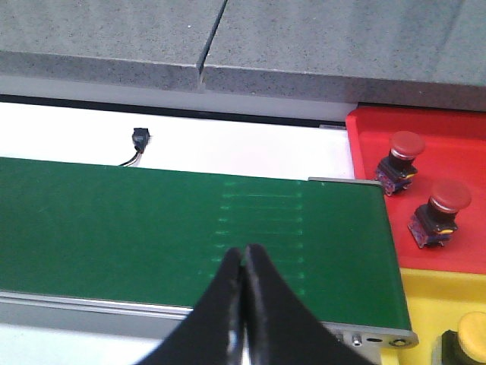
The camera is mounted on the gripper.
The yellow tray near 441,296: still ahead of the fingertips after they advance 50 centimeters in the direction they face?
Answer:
no
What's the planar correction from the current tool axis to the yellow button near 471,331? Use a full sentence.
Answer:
It's 16.8 centimeters right and 13.7 centimeters down in the gripper's frame.
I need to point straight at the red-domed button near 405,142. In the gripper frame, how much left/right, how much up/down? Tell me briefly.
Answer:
It's 17.9 centimeters right and 4.4 centimeters down.
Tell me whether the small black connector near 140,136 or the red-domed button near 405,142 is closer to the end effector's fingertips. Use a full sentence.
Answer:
The fingertips lie closer to one of the small black connector near 140,136 and the red-domed button near 405,142: the red-domed button.
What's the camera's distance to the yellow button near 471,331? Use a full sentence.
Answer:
The picture puts the yellow button near 471,331 at a depth of 28.0 centimeters.
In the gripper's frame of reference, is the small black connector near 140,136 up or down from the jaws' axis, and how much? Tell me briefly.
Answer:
You'd move 6.3 centimeters down.
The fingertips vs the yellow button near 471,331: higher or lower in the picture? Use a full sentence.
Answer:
In the picture, the fingertips appear higher than the yellow button near 471,331.
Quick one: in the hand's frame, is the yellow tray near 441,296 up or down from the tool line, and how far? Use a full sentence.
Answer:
To bring the jaws onto the yellow tray near 441,296 vertically in the wrist view, the gripper should travel 17.3 centimeters down.
